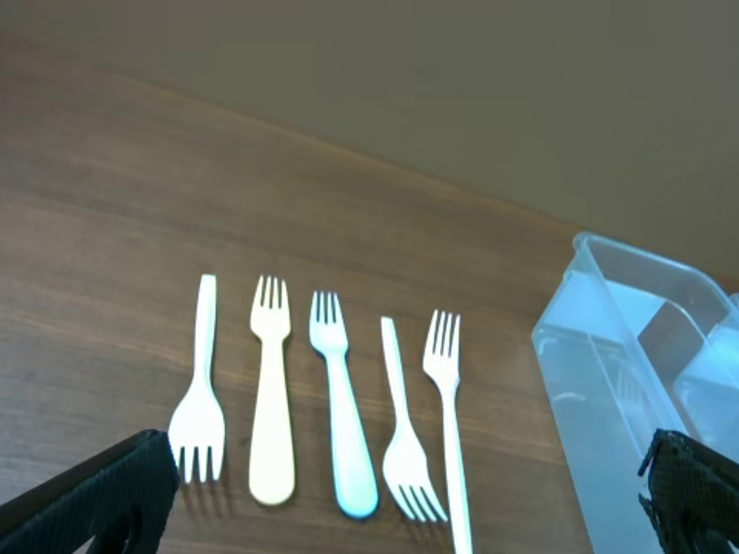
Give the distance from the end effector fingertips to the white plastic fork at (196,430). Answer in a sentence. It's 0.197 m.
do i go right to grab the white utensil handle at (271,445)? No
